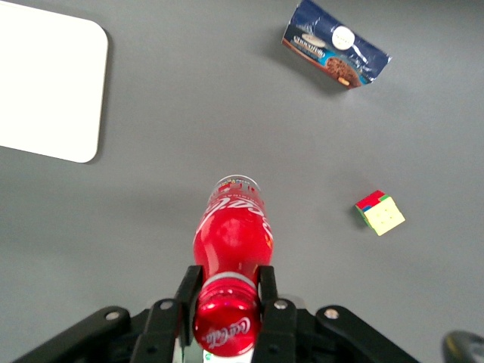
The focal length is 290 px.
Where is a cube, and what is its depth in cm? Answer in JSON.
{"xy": [379, 209], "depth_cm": 54.0}
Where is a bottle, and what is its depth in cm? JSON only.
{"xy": [232, 242], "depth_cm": 16.3}
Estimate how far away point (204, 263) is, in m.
0.16
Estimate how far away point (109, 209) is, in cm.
61.2
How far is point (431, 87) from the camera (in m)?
0.54
